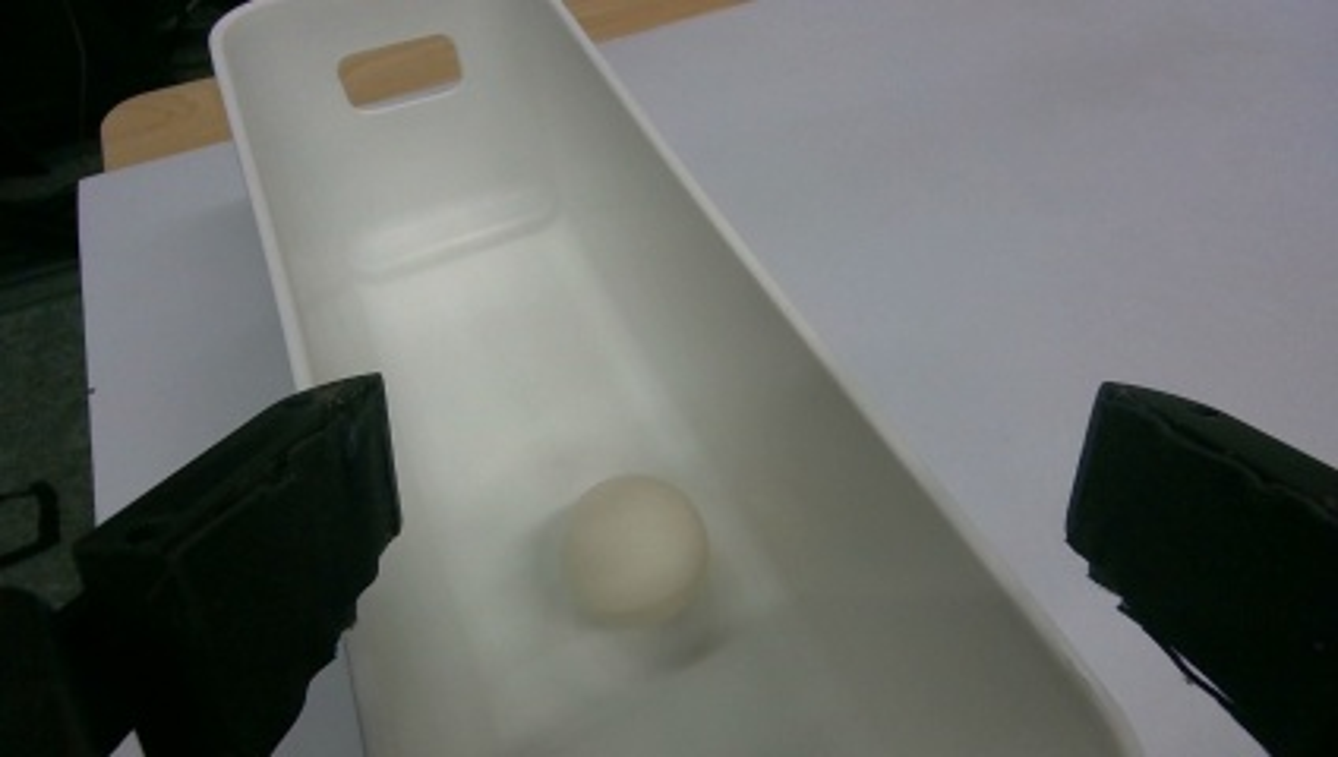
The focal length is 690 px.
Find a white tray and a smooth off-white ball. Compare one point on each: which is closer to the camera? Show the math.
White tray: pixel (512, 266), depth ≈ 27.3 cm
Smooth off-white ball: pixel (629, 581), depth ≈ 17.6 cm
Compare the depths: 17.6 < 27.3
Answer: smooth off-white ball
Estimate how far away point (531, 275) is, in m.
0.270
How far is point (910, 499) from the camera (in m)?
0.123
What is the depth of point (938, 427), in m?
0.235
